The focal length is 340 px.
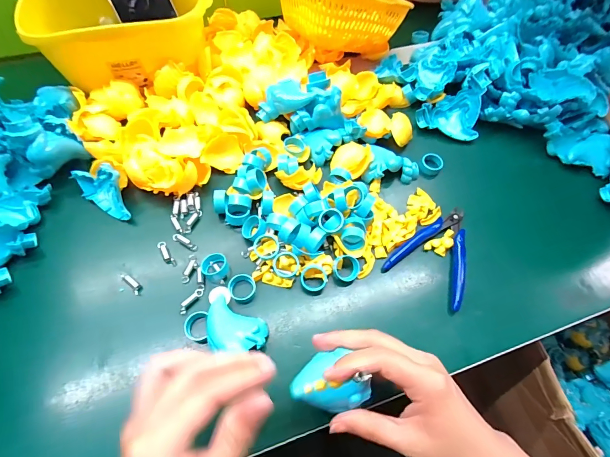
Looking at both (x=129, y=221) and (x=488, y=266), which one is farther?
(x=488, y=266)

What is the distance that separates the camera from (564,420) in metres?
0.40

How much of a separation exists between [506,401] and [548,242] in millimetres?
237

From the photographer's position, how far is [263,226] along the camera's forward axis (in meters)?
0.35

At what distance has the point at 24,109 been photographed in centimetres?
42.6

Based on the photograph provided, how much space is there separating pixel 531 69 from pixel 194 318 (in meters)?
0.51

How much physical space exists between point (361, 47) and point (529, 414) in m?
0.55

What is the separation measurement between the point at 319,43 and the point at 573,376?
813mm

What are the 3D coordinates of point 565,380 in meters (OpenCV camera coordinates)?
(0.499, 0.291, 0.654)

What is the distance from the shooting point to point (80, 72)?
0.42 meters

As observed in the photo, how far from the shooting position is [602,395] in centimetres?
66.4

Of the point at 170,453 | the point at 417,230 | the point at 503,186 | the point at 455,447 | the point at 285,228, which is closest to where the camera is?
the point at 170,453

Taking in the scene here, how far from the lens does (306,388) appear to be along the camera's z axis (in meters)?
0.24

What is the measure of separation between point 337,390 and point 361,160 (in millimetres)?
251

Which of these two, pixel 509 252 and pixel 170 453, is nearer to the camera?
pixel 170 453

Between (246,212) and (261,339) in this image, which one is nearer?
(261,339)

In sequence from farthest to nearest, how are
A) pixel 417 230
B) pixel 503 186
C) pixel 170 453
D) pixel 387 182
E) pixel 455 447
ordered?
pixel 503 186 > pixel 387 182 > pixel 417 230 > pixel 455 447 > pixel 170 453

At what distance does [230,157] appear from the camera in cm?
39.6

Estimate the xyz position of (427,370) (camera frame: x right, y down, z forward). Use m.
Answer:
(0.082, 0.095, 0.228)

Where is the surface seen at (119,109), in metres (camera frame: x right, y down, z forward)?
(-0.225, -0.145, 0.415)

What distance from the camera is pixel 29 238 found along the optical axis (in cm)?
34.0

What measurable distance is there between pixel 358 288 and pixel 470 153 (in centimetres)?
31.2

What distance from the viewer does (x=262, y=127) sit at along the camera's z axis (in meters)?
0.42
